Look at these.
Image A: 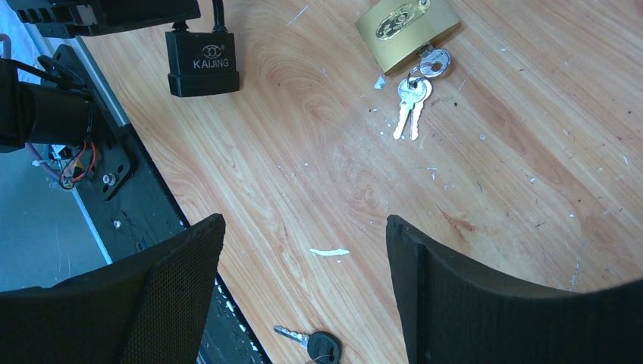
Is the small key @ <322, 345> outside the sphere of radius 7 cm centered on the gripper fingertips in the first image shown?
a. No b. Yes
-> b
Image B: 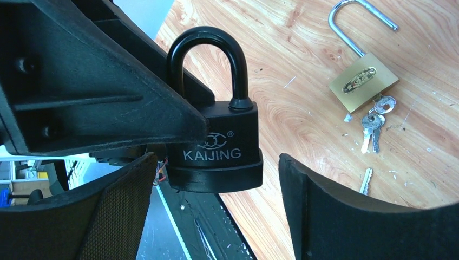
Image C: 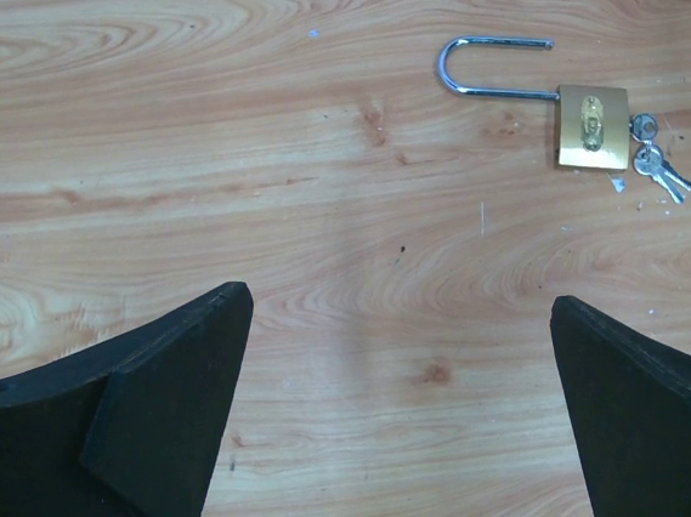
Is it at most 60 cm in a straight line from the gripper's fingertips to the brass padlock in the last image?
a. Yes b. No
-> a
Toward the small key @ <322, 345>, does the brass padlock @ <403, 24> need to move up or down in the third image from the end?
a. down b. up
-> a
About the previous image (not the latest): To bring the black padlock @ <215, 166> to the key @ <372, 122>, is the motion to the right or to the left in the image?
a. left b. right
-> b
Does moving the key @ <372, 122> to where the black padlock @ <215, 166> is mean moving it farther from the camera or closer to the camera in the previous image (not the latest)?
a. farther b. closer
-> b
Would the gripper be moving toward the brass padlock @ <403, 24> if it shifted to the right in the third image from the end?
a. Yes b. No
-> a
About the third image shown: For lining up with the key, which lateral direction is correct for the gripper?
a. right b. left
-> a
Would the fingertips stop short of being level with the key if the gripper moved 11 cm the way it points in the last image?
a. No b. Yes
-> b
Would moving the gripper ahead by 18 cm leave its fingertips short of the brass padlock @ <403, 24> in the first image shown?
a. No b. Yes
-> a
